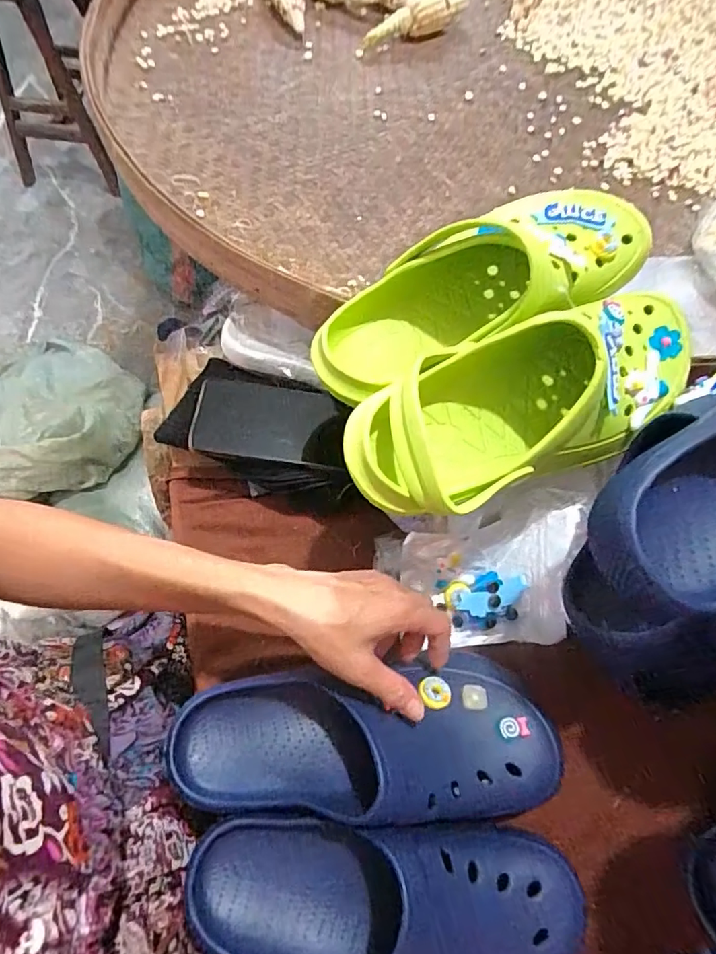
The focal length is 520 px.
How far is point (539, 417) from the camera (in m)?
0.324
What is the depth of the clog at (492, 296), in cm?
40.8
